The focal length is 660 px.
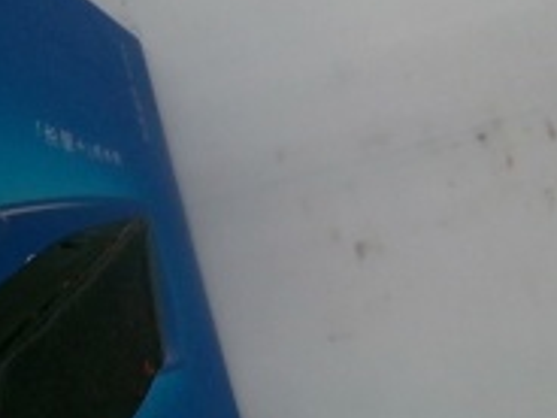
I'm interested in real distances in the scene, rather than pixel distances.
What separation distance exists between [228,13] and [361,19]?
0.065 m

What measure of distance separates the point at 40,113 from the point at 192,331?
113mm

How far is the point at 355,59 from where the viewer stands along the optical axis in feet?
1.015

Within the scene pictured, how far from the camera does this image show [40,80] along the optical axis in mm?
227

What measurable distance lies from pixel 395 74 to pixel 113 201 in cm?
13.9

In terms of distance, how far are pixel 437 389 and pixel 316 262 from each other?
3.16 inches

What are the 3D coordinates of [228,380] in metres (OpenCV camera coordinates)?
(-0.022, 0.079, 0.313)

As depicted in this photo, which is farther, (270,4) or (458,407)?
(270,4)

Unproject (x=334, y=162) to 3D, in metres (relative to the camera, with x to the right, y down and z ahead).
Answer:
(0.027, -0.022, 0.309)

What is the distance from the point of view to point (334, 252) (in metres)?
0.307

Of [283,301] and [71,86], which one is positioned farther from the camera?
[283,301]

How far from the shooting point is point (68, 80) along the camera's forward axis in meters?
0.247

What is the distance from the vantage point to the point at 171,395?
253 mm

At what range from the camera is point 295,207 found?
313 mm

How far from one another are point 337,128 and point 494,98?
75 mm

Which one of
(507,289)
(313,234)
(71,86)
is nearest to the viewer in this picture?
(71,86)

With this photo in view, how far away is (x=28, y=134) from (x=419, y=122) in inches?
6.56

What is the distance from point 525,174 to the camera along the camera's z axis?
0.287m

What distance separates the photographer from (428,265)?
0.296 meters

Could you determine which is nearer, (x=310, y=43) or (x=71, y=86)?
(x=71, y=86)

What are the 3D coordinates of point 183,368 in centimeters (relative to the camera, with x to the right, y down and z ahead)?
(-3.6, 6.3, 27.0)

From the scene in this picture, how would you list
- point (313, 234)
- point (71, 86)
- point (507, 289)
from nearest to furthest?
1. point (71, 86)
2. point (507, 289)
3. point (313, 234)

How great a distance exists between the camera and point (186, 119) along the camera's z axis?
1.076ft
